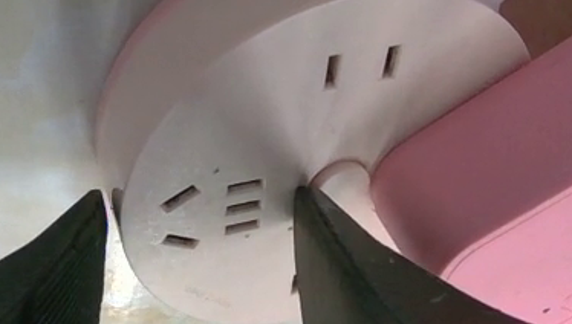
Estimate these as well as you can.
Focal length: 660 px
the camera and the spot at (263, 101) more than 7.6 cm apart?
yep

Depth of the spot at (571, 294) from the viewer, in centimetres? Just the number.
15.7

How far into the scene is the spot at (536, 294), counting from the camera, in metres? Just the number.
0.151

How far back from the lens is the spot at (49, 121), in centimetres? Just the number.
14.5

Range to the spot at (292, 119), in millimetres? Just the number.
132

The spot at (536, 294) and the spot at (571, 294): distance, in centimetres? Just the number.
1.1

